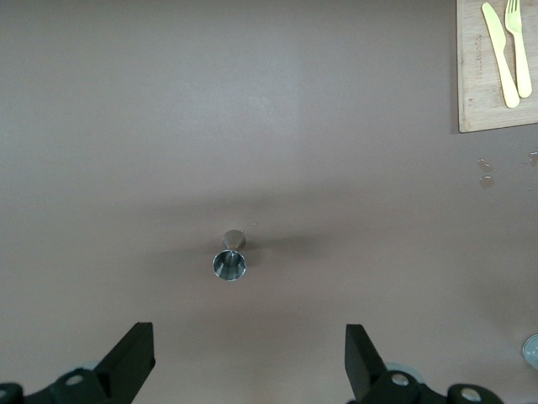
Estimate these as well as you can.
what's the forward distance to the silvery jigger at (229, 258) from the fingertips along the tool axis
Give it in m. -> Roughly 0.317 metres ahead of the tips.
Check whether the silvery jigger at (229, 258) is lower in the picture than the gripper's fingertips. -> No.
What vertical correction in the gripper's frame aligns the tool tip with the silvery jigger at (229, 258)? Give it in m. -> The gripper should go 0.044 metres down.
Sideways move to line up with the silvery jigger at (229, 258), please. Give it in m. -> My estimate is 0.052 metres to the left.
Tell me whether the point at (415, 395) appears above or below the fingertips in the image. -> The point at (415, 395) appears below the fingertips in the image.
